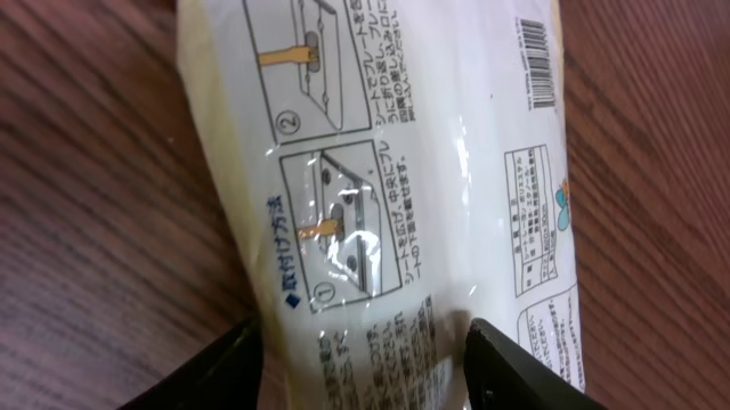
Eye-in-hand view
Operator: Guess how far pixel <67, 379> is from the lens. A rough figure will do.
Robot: Maybe 10 cm.
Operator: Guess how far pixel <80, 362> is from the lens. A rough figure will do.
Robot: Maybe 10 cm.
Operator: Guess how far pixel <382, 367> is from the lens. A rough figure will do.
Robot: Maybe 8 cm.
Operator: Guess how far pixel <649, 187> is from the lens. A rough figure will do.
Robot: Maybe 17 cm.
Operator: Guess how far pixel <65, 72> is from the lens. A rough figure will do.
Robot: Maybe 9 cm.
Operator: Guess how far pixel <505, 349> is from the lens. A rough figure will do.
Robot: Maybe 7 cm.
